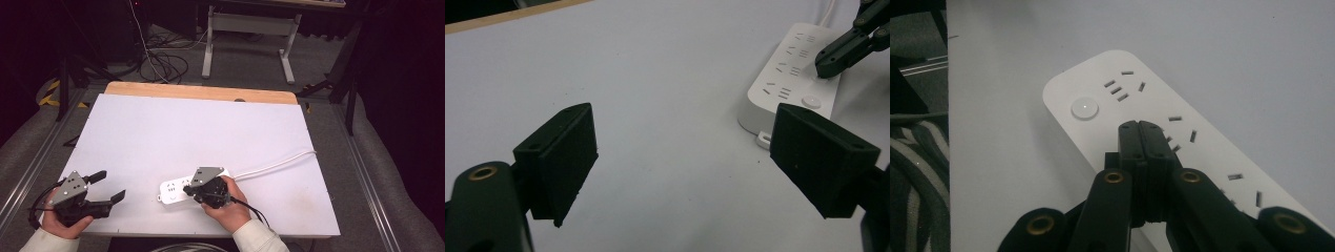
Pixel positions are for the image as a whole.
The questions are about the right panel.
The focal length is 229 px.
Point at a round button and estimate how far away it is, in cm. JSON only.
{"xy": [1084, 108], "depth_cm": 12.9}
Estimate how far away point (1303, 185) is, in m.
0.146
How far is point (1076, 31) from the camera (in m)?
0.213
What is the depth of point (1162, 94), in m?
0.139
